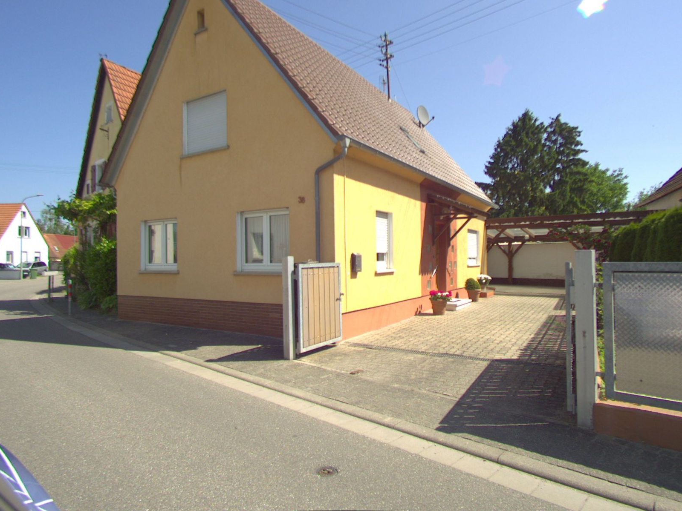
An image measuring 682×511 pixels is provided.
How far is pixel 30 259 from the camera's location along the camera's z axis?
51.7 metres

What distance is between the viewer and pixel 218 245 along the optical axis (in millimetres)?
9249

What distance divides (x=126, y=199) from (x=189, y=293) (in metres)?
3.43

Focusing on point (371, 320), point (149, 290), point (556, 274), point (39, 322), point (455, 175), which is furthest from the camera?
point (556, 274)

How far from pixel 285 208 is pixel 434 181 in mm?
4417

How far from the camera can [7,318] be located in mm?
12877

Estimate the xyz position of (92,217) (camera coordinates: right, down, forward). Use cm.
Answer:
(-917, -135, 1582)

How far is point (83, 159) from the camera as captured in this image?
55.1ft

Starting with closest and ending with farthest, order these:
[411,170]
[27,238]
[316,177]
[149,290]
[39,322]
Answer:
[316,177] → [411,170] → [149,290] → [39,322] → [27,238]

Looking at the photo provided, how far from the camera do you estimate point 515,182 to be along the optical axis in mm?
42782

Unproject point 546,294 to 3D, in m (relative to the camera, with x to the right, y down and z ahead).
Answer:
(8.57, 1.57, 17.63)

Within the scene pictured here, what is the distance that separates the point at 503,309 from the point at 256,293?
24.9 ft

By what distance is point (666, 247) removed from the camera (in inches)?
284

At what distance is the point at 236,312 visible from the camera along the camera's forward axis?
8.98m

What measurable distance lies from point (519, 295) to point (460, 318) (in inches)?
291

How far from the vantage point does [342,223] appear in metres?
7.78

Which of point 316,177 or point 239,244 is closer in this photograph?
point 316,177

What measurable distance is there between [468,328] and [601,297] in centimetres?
583

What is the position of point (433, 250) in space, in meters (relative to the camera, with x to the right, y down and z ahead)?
(2.59, -0.15, 11.80)

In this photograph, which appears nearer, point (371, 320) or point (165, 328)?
point (371, 320)

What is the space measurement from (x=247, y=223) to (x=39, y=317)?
8.57 m

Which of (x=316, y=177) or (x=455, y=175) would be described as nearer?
(x=316, y=177)

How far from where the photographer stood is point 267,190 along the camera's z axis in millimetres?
8472
